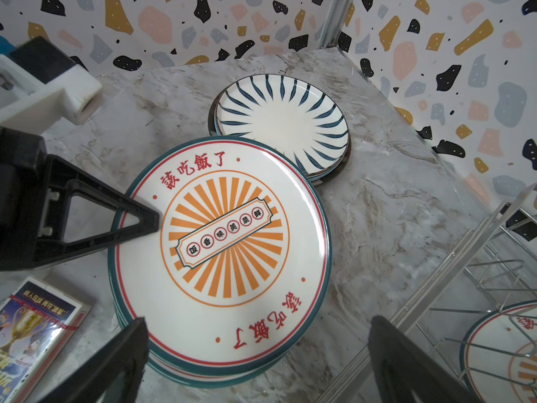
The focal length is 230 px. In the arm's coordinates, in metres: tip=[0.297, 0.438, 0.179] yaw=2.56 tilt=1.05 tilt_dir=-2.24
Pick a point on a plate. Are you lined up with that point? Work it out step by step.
Plate: at (229, 311)
Spot straight below the gripper: (238, 341)
Gap right in the image: about -0.008 m
Gap up in the image: about 0.020 m
Image right, in the arm's axes = (cos(yaw), sin(yaw)) = (cos(2.56), sin(2.56)) = (-0.836, 0.549)
Image up, in the arm's axes = (-sin(yaw), cos(yaw)) = (-0.549, -0.836)
Move = gap right * image right + gap up * image up = -0.008 * (-0.836, 0.549) + 0.020 * (-0.549, -0.836) = (-0.004, -0.021) m
New position = tip + move = (0.297, 0.438) + (-0.004, -0.021) = (0.293, 0.417) m
Length of the move = sqrt((-0.004)^2 + (-0.021)^2) = 0.021 m
Lined up (within 0.02 m)? 0.021 >= 0.02, so no
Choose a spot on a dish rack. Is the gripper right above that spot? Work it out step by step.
Dish rack: at (489, 274)
Spot straight below the gripper: (238, 341)
Gap right in the image: about 0.349 m
Gap up in the image: about 0.076 m
Image right, in the arm's axes = (cos(yaw), sin(yaw)) = (cos(2.56), sin(2.56)) = (-0.836, 0.549)
Image up, in the arm's axes = (-sin(yaw), cos(yaw)) = (-0.549, -0.836)
Move = gap right * image right + gap up * image up = 0.349 * (-0.836, 0.549) + 0.076 * (-0.549, -0.836) = (-0.333, 0.128) m
New position = tip + move = (0.297, 0.438) + (-0.333, 0.128) = (-0.036, 0.566) m
Length of the move = sqrt((-0.333)^2 + 0.128^2) = 0.357 m
Lined up (within 0.02 m)? 0.357 >= 0.02, so no
